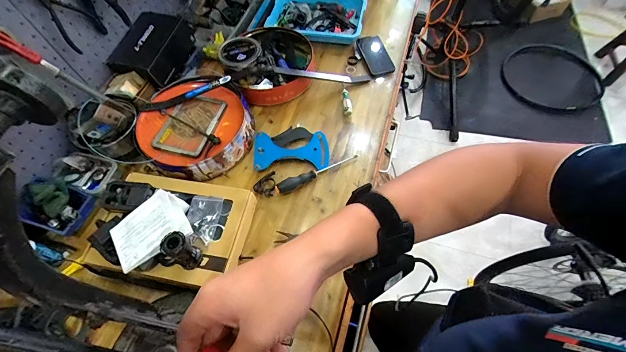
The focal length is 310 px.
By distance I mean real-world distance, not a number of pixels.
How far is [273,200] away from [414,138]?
1308 mm

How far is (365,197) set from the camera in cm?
26.9

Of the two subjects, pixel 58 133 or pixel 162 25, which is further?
pixel 162 25

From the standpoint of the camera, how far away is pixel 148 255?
606 millimetres

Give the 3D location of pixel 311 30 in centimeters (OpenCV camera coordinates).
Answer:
(-0.4, -49.1, 103.2)

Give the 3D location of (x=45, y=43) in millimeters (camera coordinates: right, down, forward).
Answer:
(-609, -301, 700)

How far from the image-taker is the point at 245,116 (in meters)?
0.805

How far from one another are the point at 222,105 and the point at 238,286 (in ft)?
2.248

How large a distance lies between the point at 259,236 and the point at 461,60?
6.622 ft

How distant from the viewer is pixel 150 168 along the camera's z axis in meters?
0.828

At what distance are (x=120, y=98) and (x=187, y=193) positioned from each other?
331 mm

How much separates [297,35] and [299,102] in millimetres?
240

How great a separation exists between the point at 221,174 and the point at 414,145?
132.8 centimetres

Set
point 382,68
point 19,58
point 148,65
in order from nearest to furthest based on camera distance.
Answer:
1. point 19,58
2. point 148,65
3. point 382,68

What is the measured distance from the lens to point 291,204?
761 mm

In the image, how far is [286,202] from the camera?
2.496 feet

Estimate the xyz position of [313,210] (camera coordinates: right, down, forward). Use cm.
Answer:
(0.0, 8.4, 76.0)

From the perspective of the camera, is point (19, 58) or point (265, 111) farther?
point (265, 111)

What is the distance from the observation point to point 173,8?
3.365 feet

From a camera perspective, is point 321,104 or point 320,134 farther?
point 321,104

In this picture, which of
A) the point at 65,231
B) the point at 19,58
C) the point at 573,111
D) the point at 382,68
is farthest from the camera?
the point at 573,111

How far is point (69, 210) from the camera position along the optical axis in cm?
71.8

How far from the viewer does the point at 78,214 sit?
28.75 inches
